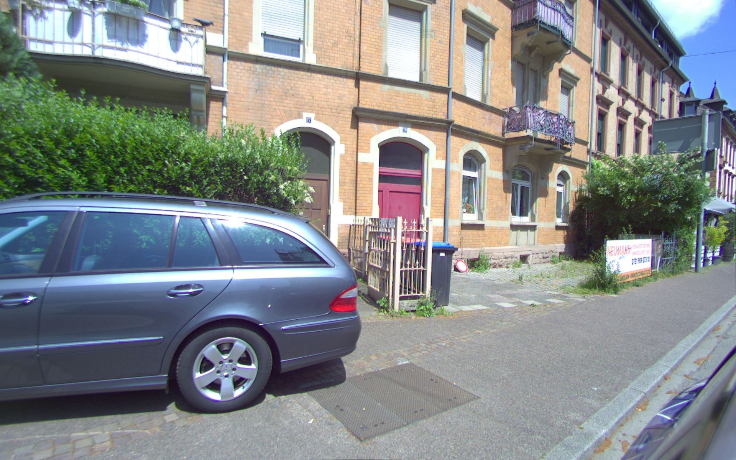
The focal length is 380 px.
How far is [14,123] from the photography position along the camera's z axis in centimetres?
382

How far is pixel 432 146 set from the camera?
9969mm

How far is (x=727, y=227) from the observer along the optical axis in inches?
625

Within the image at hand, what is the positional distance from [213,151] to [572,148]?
49.0ft

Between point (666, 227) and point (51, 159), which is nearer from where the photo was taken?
point (51, 159)

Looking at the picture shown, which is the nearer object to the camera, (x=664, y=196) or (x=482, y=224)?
(x=482, y=224)

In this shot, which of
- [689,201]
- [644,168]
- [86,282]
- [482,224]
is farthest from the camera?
[644,168]

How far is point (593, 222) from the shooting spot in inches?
601

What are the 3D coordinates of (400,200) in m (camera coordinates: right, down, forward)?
(0.97, -0.64, 9.97)

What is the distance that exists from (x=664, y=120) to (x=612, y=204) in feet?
10.6

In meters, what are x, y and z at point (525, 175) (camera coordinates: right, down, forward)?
(6.01, -1.79, 14.04)

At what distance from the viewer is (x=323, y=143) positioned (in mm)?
9265

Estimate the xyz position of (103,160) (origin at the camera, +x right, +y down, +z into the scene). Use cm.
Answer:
(-280, -68, 411)

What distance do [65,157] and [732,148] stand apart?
178ft

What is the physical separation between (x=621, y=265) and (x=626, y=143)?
14.0 meters

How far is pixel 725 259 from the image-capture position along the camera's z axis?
55.5ft

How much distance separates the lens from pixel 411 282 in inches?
260

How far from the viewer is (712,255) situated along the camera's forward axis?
15.7m

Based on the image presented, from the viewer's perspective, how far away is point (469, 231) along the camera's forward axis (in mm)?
11088

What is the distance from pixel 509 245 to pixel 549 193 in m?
3.25

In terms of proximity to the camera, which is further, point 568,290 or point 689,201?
point 689,201

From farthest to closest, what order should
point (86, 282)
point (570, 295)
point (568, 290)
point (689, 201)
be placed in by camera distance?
point (689, 201) → point (568, 290) → point (570, 295) → point (86, 282)

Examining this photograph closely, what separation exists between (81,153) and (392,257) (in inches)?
194
